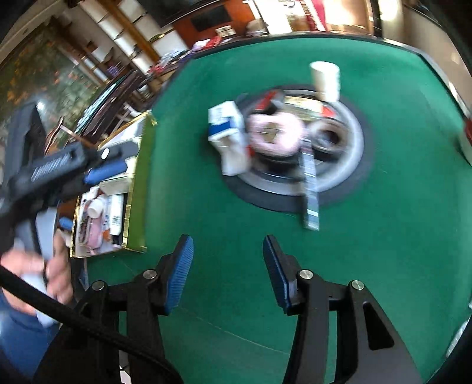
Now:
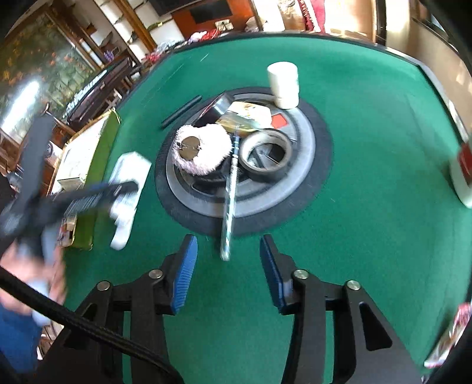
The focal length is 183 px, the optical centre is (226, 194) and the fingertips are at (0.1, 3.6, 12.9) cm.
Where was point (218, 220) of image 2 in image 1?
[298, 198]
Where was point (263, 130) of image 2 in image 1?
[321, 118]
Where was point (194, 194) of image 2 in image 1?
[268, 178]
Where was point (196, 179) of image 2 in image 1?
[273, 163]
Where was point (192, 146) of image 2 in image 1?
[275, 130]
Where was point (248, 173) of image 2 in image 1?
[318, 154]
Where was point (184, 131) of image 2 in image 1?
[258, 118]
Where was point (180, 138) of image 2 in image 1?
[259, 125]
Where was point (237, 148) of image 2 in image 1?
[306, 133]
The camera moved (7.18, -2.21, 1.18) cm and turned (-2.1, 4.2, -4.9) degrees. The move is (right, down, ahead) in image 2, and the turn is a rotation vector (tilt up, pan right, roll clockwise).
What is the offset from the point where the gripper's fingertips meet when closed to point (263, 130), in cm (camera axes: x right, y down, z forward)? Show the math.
Same point in image 1: (321, 118)
Lens distortion: too large to triangulate
Depth ≈ 18.6 cm
Right of the camera ≈ 4.0 cm
Down from the camera ≈ -6.9 cm
From the fingertips = (right, down, depth) - fingertips = (4.0, -6.9, 18.6) - (0.1, 3.6, 12.9) = (3.9, -10.5, 5.7) cm
Between the fingers? no
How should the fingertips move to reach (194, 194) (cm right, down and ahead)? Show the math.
Same point in image 1: (268, 178)
Lens distortion: small
Without the rotation = (268, 178) rotated by (2.1, -4.2, 4.9) degrees = (256, 175)
Parallax in x = 256 - 194 = 62 px
Pixels from centre = 256 - 226 = 30 px
Depth = (focal length × move right - pixels from centre × move ahead) / parallax = (183 × 7.18 - 30 × 1.18) / 62 = (1313.94 - 35.4) / 62 = 1278.54 / 62 = 20.6 cm
Right of the camera = (x - centre x) × depth / focal length = (194 - 226) × 20.6 / 183 = -3.6 cm
Down from the camera = (y - centre y) × depth / focal length = (194 - 194) × 20.6 / 183 = 0.0 cm
From the fingertips = (right, down, depth) - fingertips = (-3.6, 0.0, 20.6) - (0.1, 3.6, 12.9) = (-3.7, -3.6, 7.7) cm
Between the fingers? no
